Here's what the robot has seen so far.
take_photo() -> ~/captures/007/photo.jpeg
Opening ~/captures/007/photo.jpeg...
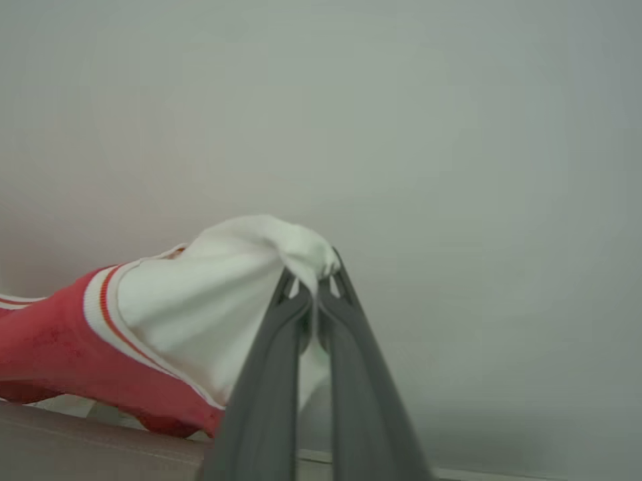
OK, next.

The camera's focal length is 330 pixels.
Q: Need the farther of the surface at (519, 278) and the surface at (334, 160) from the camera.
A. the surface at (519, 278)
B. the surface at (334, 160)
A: A. the surface at (519, 278)
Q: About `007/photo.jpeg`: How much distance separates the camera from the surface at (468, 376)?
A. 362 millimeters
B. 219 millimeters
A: A. 362 millimeters
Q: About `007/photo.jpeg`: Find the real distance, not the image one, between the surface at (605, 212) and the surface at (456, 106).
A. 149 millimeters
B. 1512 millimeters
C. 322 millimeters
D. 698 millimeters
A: A. 149 millimeters
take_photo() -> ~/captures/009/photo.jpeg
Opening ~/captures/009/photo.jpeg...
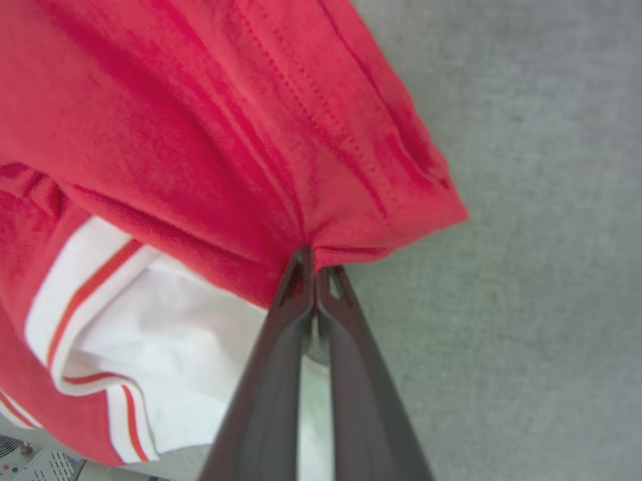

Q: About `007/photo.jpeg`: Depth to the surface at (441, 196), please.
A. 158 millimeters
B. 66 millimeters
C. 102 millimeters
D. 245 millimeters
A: D. 245 millimeters
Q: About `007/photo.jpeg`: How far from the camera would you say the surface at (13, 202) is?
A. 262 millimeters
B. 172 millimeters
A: A. 262 millimeters
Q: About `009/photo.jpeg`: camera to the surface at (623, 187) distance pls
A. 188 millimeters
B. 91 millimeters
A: B. 91 millimeters
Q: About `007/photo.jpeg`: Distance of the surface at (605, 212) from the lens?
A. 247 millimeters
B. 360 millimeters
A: A. 247 millimeters
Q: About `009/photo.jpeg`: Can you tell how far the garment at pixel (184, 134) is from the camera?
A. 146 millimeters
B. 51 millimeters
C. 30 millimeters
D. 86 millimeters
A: D. 86 millimeters
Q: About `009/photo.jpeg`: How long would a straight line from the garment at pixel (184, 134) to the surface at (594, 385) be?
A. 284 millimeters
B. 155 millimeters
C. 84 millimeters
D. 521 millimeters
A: B. 155 millimeters
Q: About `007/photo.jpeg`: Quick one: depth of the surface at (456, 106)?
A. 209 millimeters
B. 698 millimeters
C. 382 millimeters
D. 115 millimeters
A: A. 209 millimeters
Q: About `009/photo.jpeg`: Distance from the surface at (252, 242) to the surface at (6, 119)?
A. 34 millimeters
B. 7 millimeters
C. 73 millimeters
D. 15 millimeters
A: C. 73 millimeters
